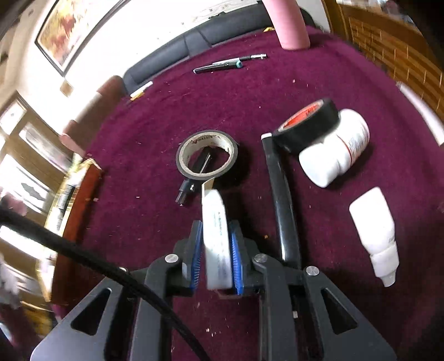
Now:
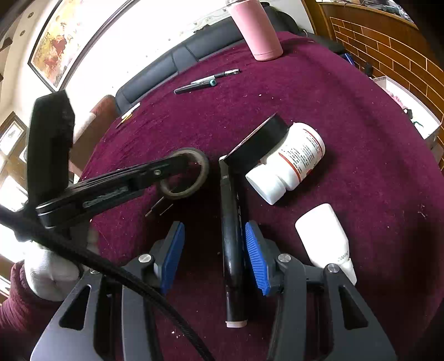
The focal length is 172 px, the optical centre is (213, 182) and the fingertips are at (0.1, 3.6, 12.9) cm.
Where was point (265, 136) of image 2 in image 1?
[322, 116]
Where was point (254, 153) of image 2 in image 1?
[307, 134]
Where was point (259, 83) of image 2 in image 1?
[290, 70]
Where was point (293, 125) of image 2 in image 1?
[343, 111]
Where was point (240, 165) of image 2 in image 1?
[292, 143]
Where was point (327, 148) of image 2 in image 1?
[370, 137]
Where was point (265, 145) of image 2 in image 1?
[320, 126]
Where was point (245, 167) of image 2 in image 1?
[298, 146]
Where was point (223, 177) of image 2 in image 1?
[268, 155]
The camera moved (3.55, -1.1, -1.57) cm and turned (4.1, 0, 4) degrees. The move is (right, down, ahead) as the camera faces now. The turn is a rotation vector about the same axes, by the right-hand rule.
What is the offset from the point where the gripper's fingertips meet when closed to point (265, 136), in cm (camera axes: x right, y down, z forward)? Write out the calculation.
In image 1: (322, 116)
Lens distortion: too large to triangulate
Depth ≈ 11.0 cm
Right of the camera ≈ 3.5 cm
Down from the camera ≈ -3.1 cm
From the fingertips = (right, down, depth) - fingertips = (3.5, -3.1, 11.0) - (0.1, 3.6, 12.9) = (3.4, -6.7, -1.9) cm
Between the fingers? no
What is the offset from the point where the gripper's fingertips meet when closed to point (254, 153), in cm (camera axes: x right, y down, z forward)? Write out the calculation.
In image 1: (307, 134)
Lens distortion: too large to triangulate
Depth ≈ 11.5 cm
Right of the camera = (x - centre x) × depth / focal length = (254 - 213) × 11.5 / 172 = 2.7 cm
Down from the camera = (y - centre y) × depth / focal length = (153 - 182) × 11.5 / 172 = -1.9 cm
From the fingertips = (right, down, depth) - fingertips = (2.7, -1.9, 11.5) - (0.1, 3.6, 12.9) = (2.6, -5.5, -1.4) cm
Between the fingers? no
